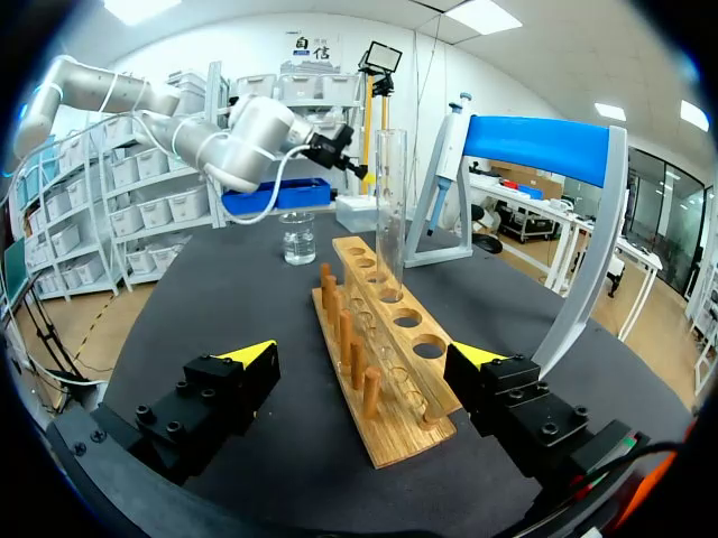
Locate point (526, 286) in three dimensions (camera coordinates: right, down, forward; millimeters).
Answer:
(293, 45, 352)

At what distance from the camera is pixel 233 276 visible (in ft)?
1.217

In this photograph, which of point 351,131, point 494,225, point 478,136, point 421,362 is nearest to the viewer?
point 421,362

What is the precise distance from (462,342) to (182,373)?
32.2 cm

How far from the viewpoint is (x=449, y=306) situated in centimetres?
31.1

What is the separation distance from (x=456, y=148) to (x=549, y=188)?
3271mm

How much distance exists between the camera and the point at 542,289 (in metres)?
0.339

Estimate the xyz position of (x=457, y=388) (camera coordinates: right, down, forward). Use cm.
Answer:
(4.3, 5.8, 9.2)

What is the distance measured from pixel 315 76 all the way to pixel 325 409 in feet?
6.516

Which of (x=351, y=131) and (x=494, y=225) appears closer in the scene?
(x=351, y=131)

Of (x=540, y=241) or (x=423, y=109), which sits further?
(x=540, y=241)

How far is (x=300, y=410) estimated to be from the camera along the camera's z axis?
6.73 inches

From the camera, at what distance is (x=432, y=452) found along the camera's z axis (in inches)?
5.31

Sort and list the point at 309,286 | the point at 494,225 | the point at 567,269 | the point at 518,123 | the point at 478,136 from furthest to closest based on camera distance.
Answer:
the point at 494,225 → the point at 567,269 → the point at 309,286 → the point at 478,136 → the point at 518,123

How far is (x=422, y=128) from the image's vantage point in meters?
2.348

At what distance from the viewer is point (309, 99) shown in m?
1.454

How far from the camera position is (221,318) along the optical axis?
271mm

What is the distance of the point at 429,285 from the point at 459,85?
3.174 m

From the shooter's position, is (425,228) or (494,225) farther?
(494,225)

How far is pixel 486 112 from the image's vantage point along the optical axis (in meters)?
2.520

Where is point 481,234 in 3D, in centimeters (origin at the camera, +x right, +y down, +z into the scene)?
(98.5, -22.5, 180.0)

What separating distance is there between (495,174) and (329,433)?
2484 millimetres

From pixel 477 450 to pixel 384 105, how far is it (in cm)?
220.0
